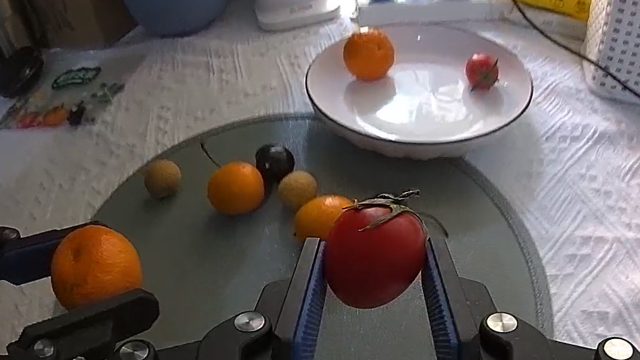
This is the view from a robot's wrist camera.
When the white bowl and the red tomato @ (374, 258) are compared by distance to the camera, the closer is the red tomato.
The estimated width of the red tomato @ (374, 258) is three centimetres.
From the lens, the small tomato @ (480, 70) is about thirty-one centimetres away.
